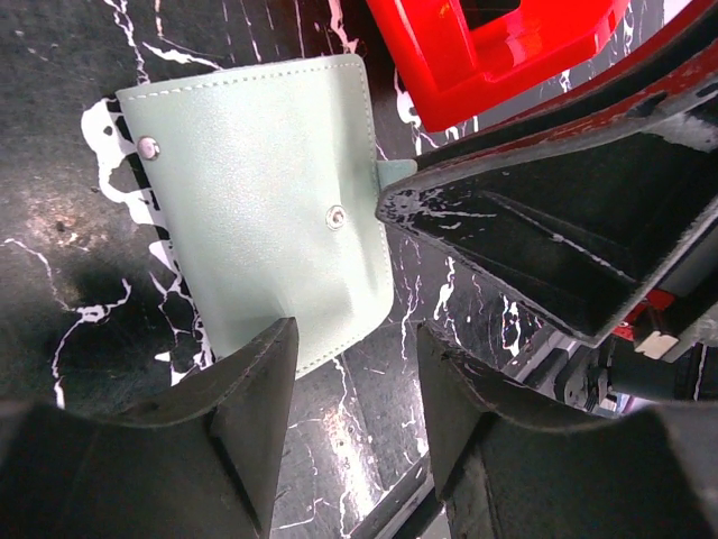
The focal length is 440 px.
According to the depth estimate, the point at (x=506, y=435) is 6.0 centimetres from the camera.
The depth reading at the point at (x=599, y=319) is 13.0 centimetres.
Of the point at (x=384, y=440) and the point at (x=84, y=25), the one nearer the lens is the point at (x=84, y=25).
